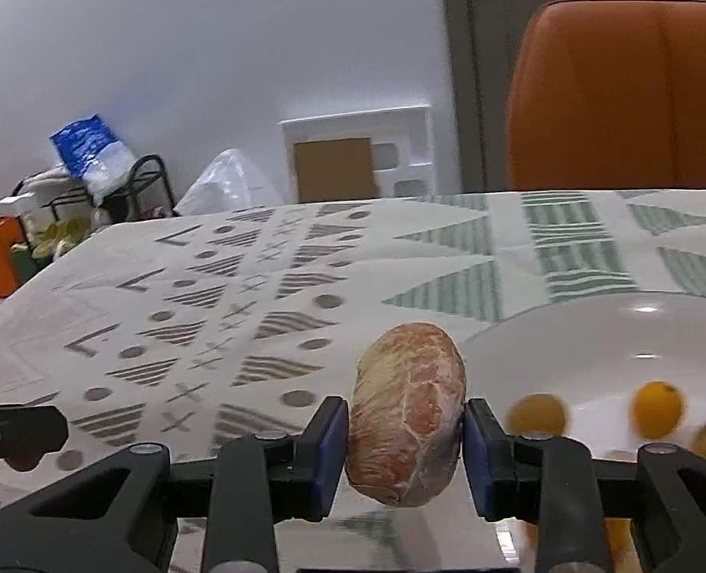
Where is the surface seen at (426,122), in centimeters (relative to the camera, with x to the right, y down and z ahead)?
(20.9, -47.6, 161.7)

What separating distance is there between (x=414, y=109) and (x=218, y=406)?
1.457 meters

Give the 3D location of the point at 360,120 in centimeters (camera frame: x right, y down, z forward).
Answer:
(1.7, -48.8, 165.7)

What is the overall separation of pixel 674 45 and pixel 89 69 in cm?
185.1

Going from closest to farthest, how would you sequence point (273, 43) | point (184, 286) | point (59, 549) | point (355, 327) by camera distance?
point (59, 549)
point (355, 327)
point (184, 286)
point (273, 43)

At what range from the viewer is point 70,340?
0.386 m

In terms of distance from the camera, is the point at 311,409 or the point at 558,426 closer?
the point at 558,426

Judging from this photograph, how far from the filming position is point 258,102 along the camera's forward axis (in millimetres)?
1727

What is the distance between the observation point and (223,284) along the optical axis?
0.421 metres

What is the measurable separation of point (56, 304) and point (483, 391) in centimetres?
37.3

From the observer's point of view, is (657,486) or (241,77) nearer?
(657,486)

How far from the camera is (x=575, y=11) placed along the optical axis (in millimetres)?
629

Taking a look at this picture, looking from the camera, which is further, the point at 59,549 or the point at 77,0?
the point at 77,0

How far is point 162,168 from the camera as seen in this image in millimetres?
1870

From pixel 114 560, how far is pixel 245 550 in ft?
0.053

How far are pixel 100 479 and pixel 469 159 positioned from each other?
5.496 ft

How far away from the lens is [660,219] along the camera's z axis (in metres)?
0.394

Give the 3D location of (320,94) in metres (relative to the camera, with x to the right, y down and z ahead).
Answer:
(-0.103, -0.575, 1.670)

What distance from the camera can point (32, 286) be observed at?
498mm

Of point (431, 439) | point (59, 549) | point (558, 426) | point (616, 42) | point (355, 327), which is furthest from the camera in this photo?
point (616, 42)

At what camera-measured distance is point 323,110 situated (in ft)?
5.563

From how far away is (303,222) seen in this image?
500mm

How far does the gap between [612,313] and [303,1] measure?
1562 mm
